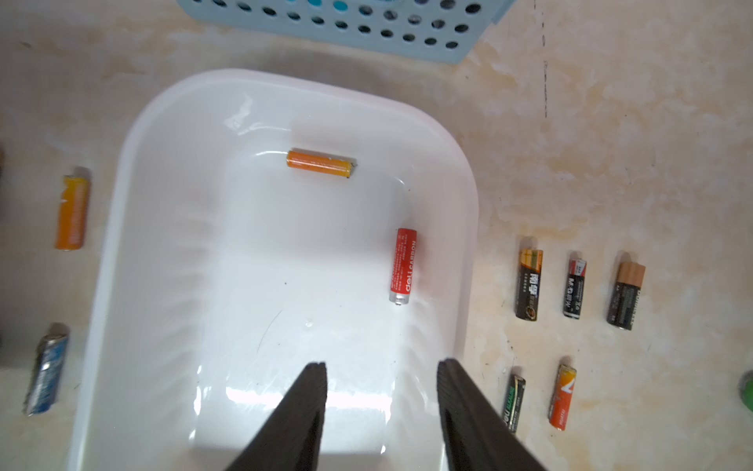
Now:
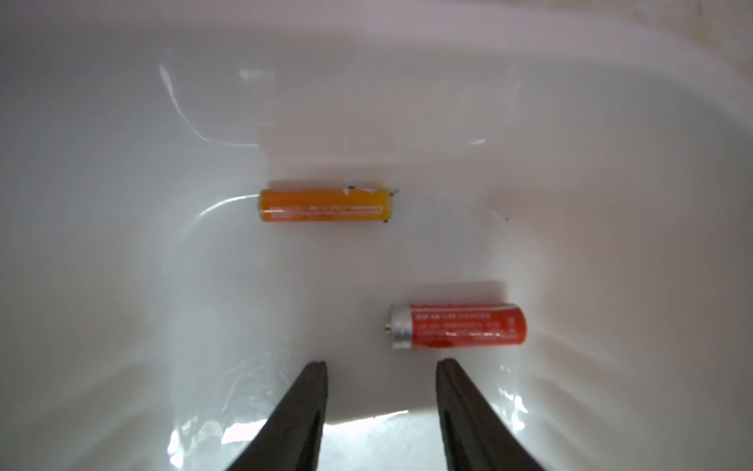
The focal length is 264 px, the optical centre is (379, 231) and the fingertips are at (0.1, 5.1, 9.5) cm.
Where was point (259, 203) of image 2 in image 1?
[287, 156]
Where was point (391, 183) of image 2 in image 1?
[353, 158]
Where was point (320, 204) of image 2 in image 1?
[316, 162]
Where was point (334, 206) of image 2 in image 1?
[323, 164]
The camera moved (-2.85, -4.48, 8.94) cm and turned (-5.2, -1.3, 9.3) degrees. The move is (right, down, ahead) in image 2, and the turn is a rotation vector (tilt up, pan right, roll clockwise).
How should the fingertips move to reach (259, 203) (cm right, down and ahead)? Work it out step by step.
Same point in image 1: (287, 156)
Lens distortion: small, but non-square pixels can throw off triangulation
Depth by eye ≈ 8.6 cm
Right of the camera = (x − centre x) × depth ÷ focal length = (259 − 379) × 8.6 ÷ 264 = -3.9 cm
Down from the camera = (y − centre y) × depth ÷ focal length = (203 − 231) × 8.6 ÷ 264 = -0.9 cm
Offset = (right, down, depth) − fingertips = (-3.9, -0.9, 8.6) − (0.1, 5.1, 9.5) = (-4.0, -6.0, -0.9) cm
Between the fingers? no
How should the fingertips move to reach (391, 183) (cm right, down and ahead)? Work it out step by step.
Same point in image 1: (353, 158)
Lens distortion: small
With the camera's turn undone = (353, 158) rotated by (5.2, 1.3, -9.3) degrees = (345, 137)
Disparity in x = 345 − 391 = -46 px
Pixels from centre = 345 − 379 = -34 px
Depth = (focal length × move right − pixels from centre × move ahead) ÷ disparity = (264 × (-2.85) − (-34) × 8.94) ÷ (-46) = (-752.4 − (-303.96)) ÷ (-46) = -448.44 ÷ (-46) = 9.7 cm
Right of the camera = (x − centre x) × depth ÷ focal length = (391 − 379) × 9.7 ÷ 264 = 0.4 cm
Down from the camera = (y − centre y) × depth ÷ focal length = (183 − 231) × 9.7 ÷ 264 = -1.8 cm
Offset = (right, down, depth) − fingertips = (0.4, -1.8, 9.7) − (0.1, 5.1, 9.5) = (0.3, -6.9, 0.2) cm
Between the fingers? no
